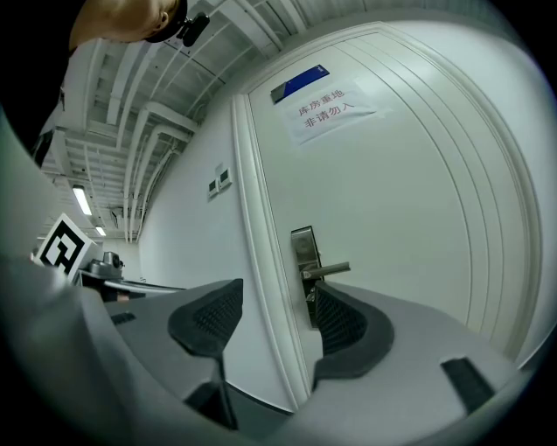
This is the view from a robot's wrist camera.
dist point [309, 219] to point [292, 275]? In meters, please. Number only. 0.193
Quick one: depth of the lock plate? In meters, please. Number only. 0.383
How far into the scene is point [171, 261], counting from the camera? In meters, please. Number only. 1.058
